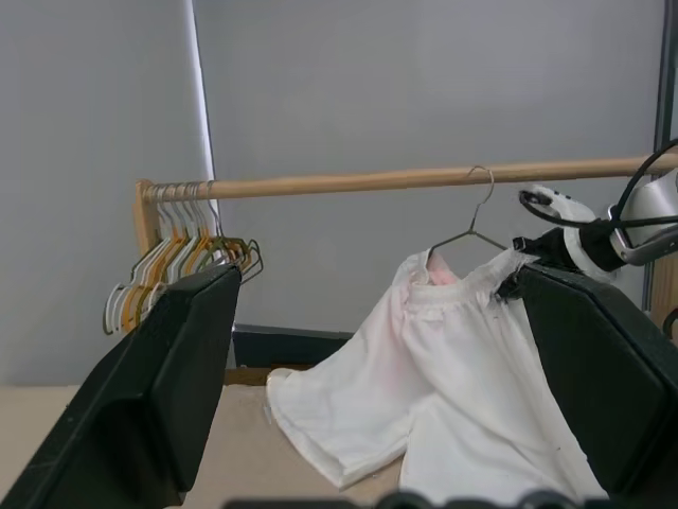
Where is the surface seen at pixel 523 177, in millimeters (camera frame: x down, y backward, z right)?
(-110, -593, 267)

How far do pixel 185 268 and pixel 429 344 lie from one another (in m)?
0.36

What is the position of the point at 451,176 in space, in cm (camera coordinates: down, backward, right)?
(-11.7, -62.8, 17.3)

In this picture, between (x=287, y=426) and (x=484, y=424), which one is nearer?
(x=484, y=424)

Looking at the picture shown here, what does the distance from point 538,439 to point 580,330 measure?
41.7 centimetres

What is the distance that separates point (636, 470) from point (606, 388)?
0.01 metres

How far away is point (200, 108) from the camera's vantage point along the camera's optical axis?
1275 mm

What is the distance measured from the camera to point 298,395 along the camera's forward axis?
0.56 meters

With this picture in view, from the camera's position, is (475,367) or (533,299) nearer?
(533,299)

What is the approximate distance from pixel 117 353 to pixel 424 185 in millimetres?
613

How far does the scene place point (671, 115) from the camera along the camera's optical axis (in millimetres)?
967

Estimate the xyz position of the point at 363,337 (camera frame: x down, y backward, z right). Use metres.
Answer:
(0.113, -0.567, 0.037)

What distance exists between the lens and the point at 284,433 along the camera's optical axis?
544 millimetres

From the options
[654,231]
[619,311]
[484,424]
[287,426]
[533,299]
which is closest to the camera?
[619,311]

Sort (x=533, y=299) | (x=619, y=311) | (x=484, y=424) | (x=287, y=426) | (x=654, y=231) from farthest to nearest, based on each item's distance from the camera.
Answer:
(x=287, y=426) → (x=484, y=424) → (x=654, y=231) → (x=533, y=299) → (x=619, y=311)

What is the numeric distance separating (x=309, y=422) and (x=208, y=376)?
1.592 feet

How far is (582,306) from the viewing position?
0.08 meters

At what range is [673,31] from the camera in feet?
3.08

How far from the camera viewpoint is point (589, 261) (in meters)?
0.39

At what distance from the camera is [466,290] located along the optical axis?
50.4cm

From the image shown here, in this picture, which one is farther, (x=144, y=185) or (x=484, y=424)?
(x=144, y=185)

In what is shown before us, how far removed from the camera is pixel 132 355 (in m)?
0.07
